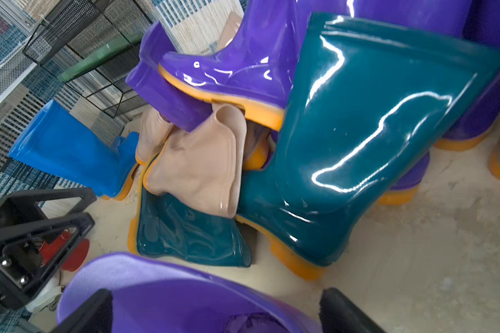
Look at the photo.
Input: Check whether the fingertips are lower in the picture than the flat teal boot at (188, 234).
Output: yes
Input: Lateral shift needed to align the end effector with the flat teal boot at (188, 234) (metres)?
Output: 0.058m left
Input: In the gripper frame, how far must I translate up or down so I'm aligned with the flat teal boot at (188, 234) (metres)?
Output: 0.201m down
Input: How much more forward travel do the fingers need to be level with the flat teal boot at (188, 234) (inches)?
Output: 11.0in
